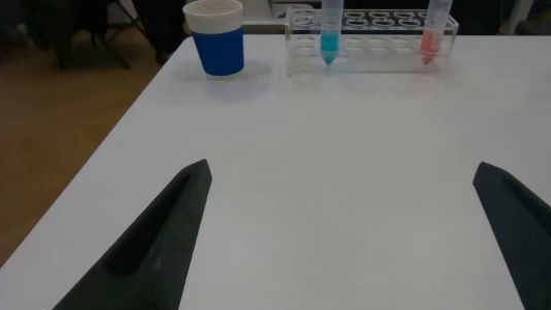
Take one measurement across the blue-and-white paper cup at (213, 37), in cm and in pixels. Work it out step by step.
Real size ≈ 6.3 cm
Endpoints: (194, 38), (242, 36)
Size in the image = √((242 − 194)² + (38 − 36)²) = 48 px
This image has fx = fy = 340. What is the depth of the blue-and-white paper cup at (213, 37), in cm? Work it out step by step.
Depth = focal length × real size ÷ size in the image = 340 × 6.3 ÷ 48 = 44.6 cm
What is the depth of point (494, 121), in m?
0.405
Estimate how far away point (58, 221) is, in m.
0.288
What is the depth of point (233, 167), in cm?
34.0
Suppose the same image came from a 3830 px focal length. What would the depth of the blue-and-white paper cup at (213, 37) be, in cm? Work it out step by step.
Depth = focal length × real size ÷ size in the image = 3830 × 6.3 ÷ 48 = 502.7 cm
